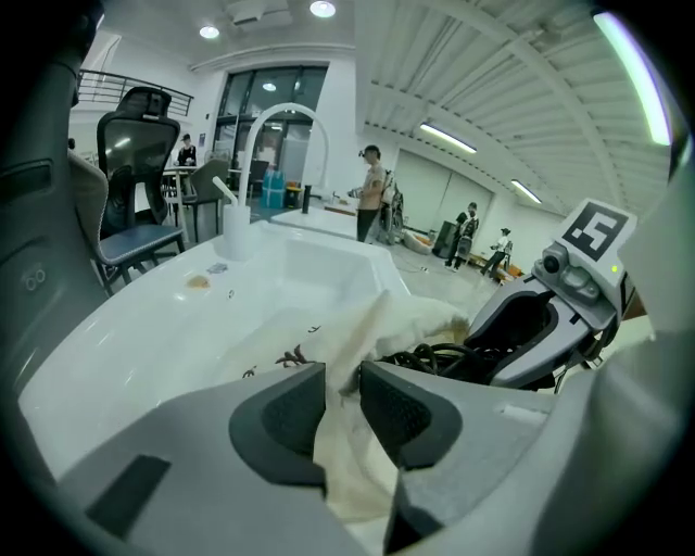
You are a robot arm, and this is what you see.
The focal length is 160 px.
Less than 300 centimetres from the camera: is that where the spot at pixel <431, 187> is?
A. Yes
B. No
B.
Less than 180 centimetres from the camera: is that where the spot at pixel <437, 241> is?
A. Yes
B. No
B.
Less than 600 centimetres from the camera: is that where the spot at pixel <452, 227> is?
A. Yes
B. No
A.
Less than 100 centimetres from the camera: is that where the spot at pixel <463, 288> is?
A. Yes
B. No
B.
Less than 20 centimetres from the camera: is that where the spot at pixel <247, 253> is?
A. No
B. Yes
A.
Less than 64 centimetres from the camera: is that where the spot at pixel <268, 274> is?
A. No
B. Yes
B.
